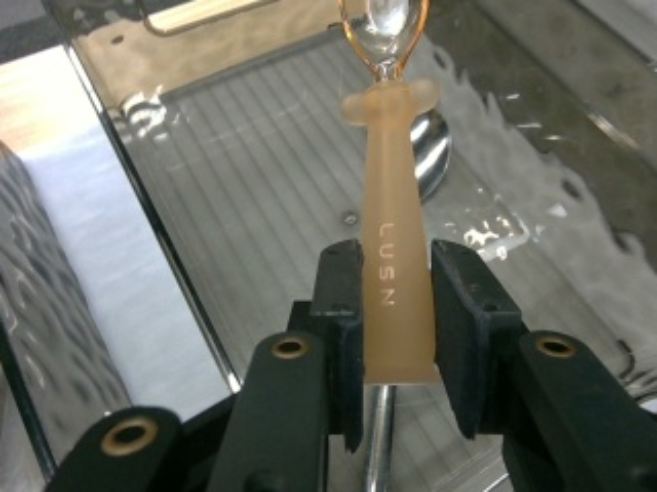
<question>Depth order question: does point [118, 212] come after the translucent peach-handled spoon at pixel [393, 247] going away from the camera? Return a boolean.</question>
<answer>True</answer>
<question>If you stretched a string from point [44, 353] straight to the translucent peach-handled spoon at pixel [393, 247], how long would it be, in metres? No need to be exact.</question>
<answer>0.11 metres.</answer>
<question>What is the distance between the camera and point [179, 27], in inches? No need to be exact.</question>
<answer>9 inches.</answer>
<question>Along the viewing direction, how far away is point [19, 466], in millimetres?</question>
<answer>171 millimetres.</answer>
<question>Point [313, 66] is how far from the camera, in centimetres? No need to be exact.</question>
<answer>27 centimetres.</answer>
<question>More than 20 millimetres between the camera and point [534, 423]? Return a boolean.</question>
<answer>True</answer>
